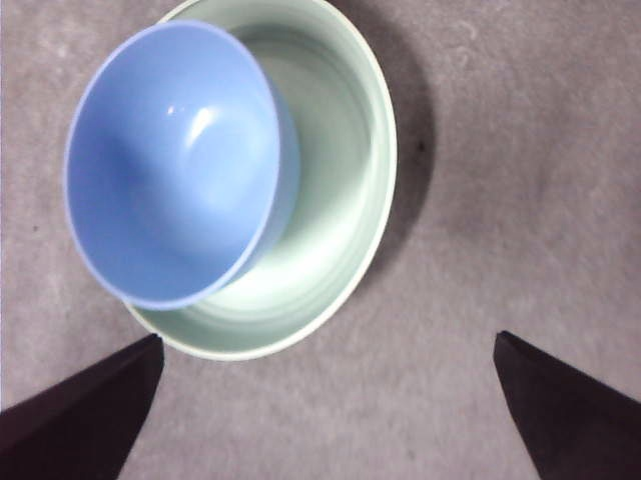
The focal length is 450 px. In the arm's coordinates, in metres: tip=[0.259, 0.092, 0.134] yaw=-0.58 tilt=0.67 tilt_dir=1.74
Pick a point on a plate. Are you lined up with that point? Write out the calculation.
Plate: pixel (337, 200)
Going straight down, the gripper lands at: (435, 321)
Error right in the image ~ -0.049 m
Error up in the image ~ 0.061 m
Image right, in the arm's axes = (cos(yaw), sin(yaw)) = (cos(-0.58), sin(-0.58)) = (0.836, -0.548)
Image up, in the arm's axes = (-sin(yaw), cos(yaw)) = (0.548, 0.836)
Move = error right * image right + error up * image up = -0.049 * (0.836, -0.548) + 0.061 * (0.548, 0.836) = (-0.008, 0.078) m
Target = tip + move = (0.259, 0.092) + (-0.008, 0.078) = (0.251, 0.170) m
Distance to move = sqrt((-0.008)**2 + 0.078**2) = 0.078 m
Lined up (within 0.02 m)? 0.078 >= 0.02, so no
